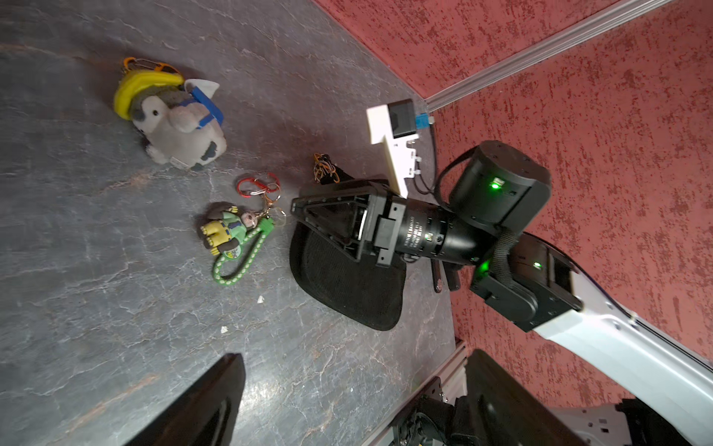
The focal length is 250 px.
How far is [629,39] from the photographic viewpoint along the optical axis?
566 millimetres

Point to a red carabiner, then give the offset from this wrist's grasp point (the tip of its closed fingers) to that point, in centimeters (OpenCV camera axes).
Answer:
(256,187), offset (-12.5, -9.0, 22.6)

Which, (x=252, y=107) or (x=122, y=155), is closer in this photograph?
(x=122, y=155)

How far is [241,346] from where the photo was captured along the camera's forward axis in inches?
11.13

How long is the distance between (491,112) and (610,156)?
29.8cm

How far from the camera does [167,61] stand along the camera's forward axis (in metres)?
0.26

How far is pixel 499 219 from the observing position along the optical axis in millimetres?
231

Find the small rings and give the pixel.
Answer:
(326, 173)

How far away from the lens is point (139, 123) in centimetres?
21.5

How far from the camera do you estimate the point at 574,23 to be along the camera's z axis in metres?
0.60

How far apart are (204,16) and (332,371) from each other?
471 millimetres

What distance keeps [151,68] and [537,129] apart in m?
0.82

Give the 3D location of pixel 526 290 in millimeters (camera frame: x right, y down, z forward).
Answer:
(160, 60, 232)

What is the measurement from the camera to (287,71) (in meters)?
0.39

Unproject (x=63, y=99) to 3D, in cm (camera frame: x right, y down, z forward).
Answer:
(-23.6, -9.3, 20.3)

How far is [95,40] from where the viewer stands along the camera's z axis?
22.3 centimetres

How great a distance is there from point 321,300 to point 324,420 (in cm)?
15.7

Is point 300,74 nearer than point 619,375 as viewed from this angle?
No

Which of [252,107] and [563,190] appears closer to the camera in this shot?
[252,107]
